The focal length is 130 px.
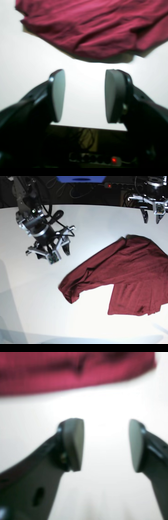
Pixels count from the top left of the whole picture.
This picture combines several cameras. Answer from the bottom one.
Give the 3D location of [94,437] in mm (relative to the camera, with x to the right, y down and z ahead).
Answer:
(18, 3, 215)

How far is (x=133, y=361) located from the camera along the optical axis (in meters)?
0.240

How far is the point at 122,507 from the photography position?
19.5 centimetres

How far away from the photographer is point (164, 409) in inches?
8.64

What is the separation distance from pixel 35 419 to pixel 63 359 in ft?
0.406

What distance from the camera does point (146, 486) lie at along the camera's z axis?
198 millimetres

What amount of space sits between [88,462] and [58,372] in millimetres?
171

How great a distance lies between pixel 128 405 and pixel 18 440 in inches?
7.59

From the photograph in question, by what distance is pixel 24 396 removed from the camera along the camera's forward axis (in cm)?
23.8

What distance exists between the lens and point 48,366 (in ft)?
0.809

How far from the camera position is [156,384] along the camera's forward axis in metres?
0.229

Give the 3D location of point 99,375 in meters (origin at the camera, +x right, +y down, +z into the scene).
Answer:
(0.030, -0.113, 0.238)

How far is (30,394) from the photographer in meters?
0.238

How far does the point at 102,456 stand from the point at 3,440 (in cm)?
15.7
